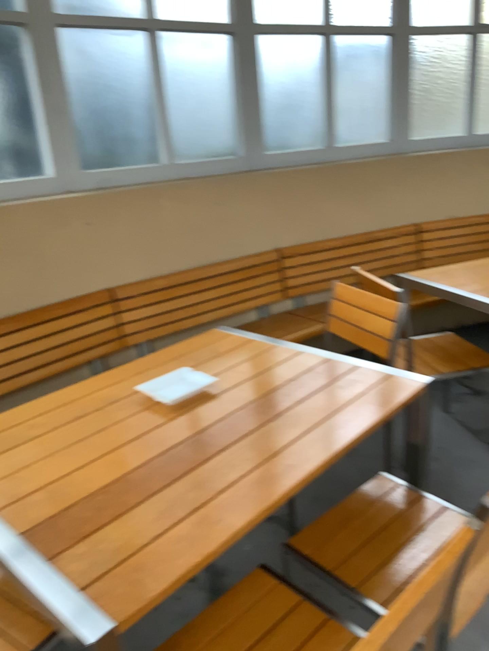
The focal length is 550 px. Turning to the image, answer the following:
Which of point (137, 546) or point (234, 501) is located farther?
point (234, 501)

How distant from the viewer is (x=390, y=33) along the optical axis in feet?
11.5

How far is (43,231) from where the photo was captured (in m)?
2.46

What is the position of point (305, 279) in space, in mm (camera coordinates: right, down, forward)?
(394, -245, 3457)

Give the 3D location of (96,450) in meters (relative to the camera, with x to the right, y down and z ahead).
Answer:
(-0.37, 0.33, 1.37)

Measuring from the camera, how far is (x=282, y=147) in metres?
3.38

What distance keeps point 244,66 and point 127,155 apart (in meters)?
0.89

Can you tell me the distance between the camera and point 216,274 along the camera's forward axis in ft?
10.1

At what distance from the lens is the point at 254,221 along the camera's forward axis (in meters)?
3.25

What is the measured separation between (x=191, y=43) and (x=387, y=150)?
1471 mm

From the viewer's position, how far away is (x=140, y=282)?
2.82 metres

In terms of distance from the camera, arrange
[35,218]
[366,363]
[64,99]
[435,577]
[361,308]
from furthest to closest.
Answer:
1. [64,99]
2. [35,218]
3. [361,308]
4. [366,363]
5. [435,577]

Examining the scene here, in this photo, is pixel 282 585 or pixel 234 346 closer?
pixel 282 585

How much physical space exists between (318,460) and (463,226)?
3.10 metres

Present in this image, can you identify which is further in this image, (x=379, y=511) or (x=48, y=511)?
(x=379, y=511)

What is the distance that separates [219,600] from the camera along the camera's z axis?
4.10 ft

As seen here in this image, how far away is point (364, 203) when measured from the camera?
3619 millimetres

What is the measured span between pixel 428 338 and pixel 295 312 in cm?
85

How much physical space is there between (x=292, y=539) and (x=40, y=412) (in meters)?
0.80

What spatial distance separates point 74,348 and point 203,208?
106 cm

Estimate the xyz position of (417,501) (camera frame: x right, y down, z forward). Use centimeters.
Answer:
(49, 52, 154)

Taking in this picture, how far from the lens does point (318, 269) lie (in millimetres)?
3492

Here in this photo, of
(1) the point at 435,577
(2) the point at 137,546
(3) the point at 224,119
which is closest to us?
(1) the point at 435,577
